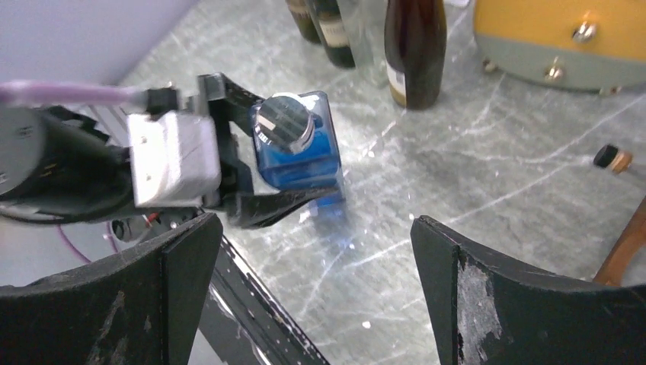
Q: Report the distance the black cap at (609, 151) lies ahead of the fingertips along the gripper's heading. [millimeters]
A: approx. 187 mm
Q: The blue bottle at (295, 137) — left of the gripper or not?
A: yes
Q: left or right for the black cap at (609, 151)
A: right
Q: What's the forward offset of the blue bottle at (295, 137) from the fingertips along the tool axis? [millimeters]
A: approx. 83 mm
